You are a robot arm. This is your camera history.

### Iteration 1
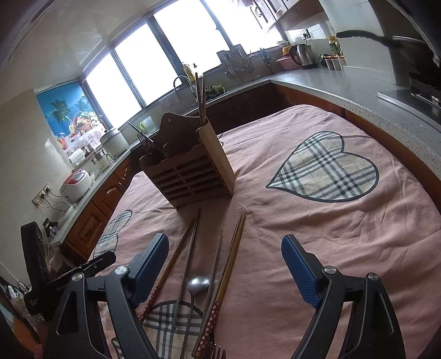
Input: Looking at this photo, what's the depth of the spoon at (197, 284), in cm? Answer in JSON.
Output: {"answer_cm": 20.1}
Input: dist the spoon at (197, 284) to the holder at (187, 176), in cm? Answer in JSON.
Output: {"answer_cm": 18.6}
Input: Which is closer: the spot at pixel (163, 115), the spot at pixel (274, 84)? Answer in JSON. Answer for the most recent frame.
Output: {"answer": "spot at pixel (163, 115)"}

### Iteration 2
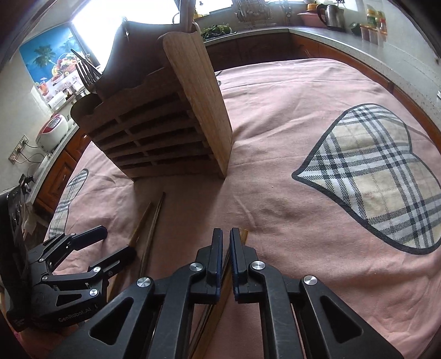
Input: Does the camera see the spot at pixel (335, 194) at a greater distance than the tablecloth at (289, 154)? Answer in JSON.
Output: {"answer": false}
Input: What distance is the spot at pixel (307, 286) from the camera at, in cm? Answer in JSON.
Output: {"answer_cm": 6.1}
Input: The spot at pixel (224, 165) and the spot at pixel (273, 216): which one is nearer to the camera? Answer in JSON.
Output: {"answer": "spot at pixel (273, 216)"}

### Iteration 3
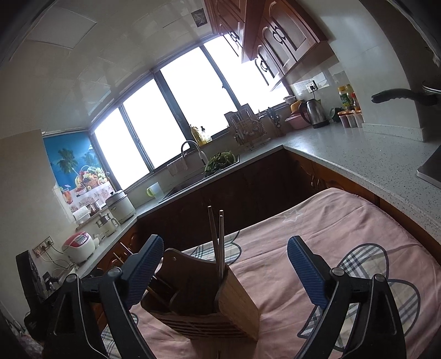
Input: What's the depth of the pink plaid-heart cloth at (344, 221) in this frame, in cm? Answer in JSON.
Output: {"answer_cm": 31.1}

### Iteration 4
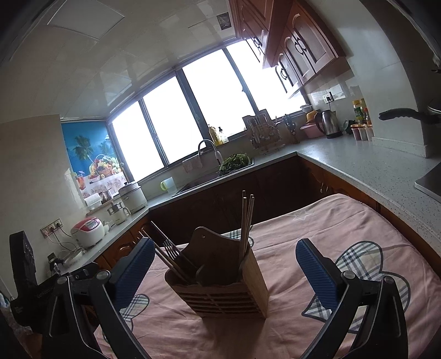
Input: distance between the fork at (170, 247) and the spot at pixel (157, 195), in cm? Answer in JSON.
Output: {"answer_cm": 201.2}
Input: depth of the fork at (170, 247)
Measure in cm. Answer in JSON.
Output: {"answer_cm": 29.3}
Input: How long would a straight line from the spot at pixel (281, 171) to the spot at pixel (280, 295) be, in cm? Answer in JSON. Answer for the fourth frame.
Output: {"answer_cm": 107.7}
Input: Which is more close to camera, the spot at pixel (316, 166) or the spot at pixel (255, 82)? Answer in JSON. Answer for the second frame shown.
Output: {"answer": "spot at pixel (316, 166)"}
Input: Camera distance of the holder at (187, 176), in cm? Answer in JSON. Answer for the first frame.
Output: {"answer_cm": 30.6}
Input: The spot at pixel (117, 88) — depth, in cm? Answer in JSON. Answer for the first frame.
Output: {"answer_cm": 168.9}
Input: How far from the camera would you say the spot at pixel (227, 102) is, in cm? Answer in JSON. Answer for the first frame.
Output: {"answer_cm": 120.4}
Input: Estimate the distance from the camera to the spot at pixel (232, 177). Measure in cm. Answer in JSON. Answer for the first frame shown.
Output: {"answer_cm": 34.3}
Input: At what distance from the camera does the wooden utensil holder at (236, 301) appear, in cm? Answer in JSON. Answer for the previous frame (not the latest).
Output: {"answer_cm": 18.9}
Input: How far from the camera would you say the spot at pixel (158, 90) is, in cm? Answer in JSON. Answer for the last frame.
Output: {"answer_cm": 190.6}
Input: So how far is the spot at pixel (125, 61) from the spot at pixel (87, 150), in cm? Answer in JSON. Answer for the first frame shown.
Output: {"answer_cm": 128.1}
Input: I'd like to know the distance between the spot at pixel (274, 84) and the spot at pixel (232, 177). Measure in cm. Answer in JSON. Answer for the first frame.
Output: {"answer_cm": 105.1}
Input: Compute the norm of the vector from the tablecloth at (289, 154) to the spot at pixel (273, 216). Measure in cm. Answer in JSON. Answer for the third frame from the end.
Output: {"answer_cm": 6.9}
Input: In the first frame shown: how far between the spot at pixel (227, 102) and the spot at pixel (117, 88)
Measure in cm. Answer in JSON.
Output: {"answer_cm": 172.1}
